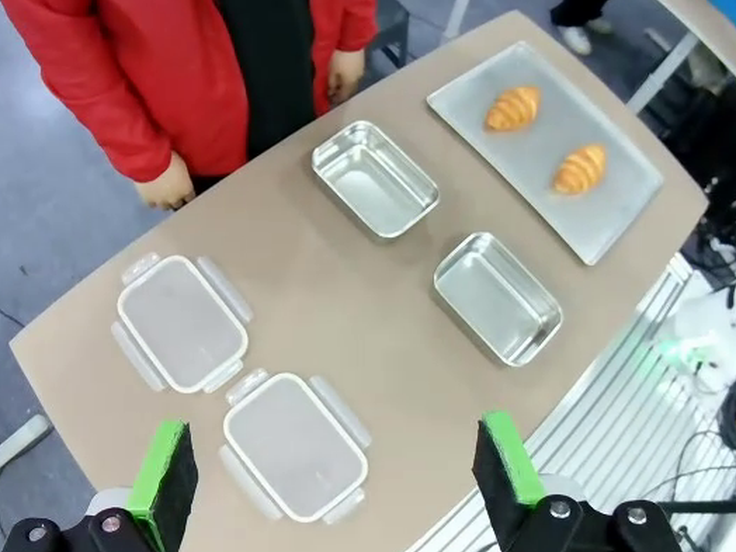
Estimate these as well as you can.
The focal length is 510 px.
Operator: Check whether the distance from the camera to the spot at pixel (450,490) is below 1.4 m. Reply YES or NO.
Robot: YES
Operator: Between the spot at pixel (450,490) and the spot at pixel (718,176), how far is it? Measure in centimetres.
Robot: ~187 cm
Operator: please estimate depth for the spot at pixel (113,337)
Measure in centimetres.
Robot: ~66 cm
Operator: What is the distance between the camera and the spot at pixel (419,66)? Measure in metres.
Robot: ~0.91 m
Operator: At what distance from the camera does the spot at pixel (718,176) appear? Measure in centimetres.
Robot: ~174 cm
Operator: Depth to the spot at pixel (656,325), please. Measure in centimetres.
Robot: ~95 cm
